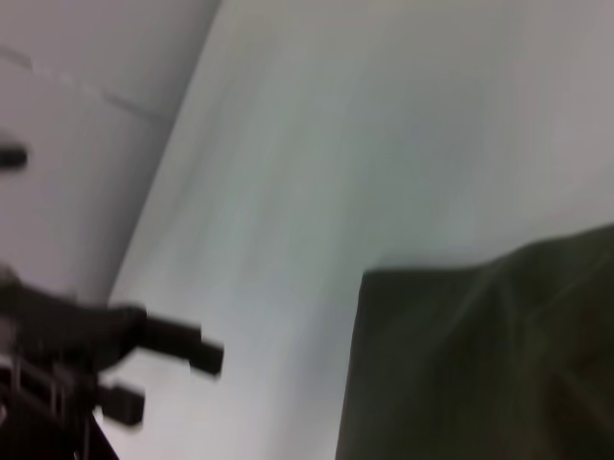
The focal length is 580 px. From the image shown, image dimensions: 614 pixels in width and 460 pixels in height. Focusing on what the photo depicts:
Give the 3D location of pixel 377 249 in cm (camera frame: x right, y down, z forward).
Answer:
(4.8, 1.3, 43.2)

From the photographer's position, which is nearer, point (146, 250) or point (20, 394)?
point (20, 394)

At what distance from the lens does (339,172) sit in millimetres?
503

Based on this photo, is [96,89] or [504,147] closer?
[504,147]

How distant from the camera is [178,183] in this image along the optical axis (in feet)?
2.558

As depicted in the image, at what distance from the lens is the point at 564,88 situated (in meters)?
0.353

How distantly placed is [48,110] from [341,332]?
0.608m

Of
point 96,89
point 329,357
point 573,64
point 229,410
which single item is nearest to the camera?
point 573,64

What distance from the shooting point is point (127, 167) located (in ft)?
2.940

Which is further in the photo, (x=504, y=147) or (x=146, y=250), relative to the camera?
(x=146, y=250)

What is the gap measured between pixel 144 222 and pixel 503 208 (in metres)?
0.601

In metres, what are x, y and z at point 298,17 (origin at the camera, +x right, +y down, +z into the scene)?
(-0.016, -0.239, 0.652)

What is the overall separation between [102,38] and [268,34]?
11.12 inches

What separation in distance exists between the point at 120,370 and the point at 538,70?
60.2 centimetres

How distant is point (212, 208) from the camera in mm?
675

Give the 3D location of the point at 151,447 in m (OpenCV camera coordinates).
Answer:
(-0.168, 0.224, 0.611)

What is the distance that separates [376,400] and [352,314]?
7.3cm

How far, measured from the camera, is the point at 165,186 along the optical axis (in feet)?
2.678

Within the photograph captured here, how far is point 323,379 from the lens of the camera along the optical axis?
43.2 centimetres

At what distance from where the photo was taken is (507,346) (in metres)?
0.317

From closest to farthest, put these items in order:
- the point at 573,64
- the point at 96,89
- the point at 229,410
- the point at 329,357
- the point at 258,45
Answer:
the point at 573,64 → the point at 329,357 → the point at 229,410 → the point at 258,45 → the point at 96,89

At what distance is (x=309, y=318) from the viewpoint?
470 mm

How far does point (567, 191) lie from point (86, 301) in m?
0.754
